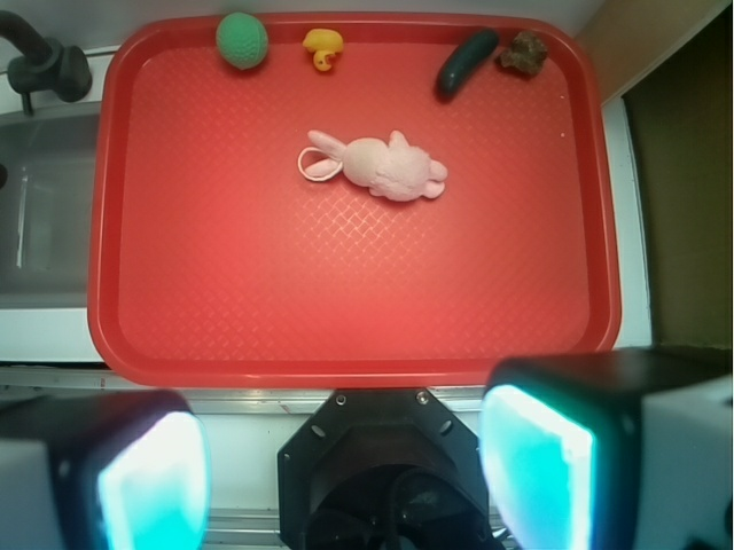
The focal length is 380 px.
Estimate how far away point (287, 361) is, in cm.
29.0
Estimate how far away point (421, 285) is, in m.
0.298
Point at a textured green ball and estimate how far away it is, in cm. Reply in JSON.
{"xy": [242, 39], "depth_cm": 28.7}
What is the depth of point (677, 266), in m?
0.281
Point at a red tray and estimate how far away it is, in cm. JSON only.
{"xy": [345, 369], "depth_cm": 28.2}
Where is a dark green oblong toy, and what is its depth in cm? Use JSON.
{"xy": [465, 64], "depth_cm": 29.6}
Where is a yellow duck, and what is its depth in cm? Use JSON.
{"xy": [323, 47], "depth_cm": 30.2}
